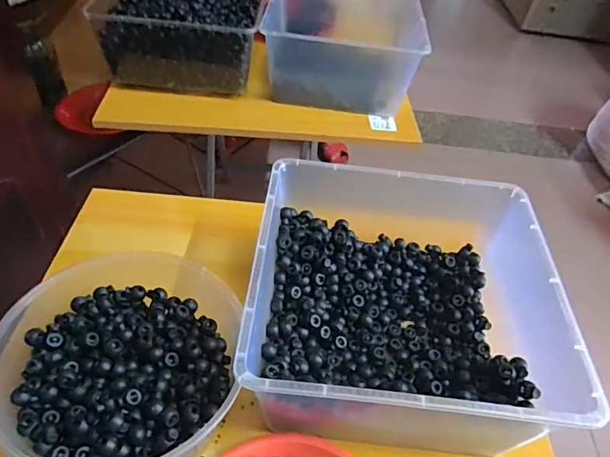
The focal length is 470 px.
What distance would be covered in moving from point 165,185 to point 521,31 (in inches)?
70.45

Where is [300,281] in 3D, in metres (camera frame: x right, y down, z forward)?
(-0.005, 0.063, 0.545)

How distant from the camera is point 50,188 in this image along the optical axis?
81.4cm

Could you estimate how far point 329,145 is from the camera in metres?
1.547

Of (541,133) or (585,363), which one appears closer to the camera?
(585,363)

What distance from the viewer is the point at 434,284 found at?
0.599 meters

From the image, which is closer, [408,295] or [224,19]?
[408,295]

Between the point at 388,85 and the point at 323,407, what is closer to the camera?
the point at 323,407

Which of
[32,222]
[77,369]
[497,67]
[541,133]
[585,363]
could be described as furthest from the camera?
[497,67]

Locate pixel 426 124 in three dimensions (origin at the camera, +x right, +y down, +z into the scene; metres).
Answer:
(0.440, -0.372, 1.739)

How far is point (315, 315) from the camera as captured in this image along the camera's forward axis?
52.1 centimetres

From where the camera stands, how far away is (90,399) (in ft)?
1.368

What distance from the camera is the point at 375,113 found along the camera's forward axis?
915mm

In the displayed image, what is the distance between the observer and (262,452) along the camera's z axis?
436mm

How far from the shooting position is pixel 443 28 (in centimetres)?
267.5

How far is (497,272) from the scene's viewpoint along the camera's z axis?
574 mm

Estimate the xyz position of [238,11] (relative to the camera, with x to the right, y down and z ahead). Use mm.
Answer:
(-129, -415, 928)

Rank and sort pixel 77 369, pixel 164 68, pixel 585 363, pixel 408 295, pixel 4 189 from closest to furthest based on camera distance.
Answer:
1. pixel 585 363
2. pixel 77 369
3. pixel 408 295
4. pixel 4 189
5. pixel 164 68

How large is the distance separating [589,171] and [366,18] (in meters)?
0.993

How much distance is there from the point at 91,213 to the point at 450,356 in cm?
51.6

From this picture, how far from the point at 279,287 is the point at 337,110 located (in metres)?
0.488

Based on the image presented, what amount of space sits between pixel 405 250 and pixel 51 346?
41.6cm

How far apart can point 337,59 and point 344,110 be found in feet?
0.315
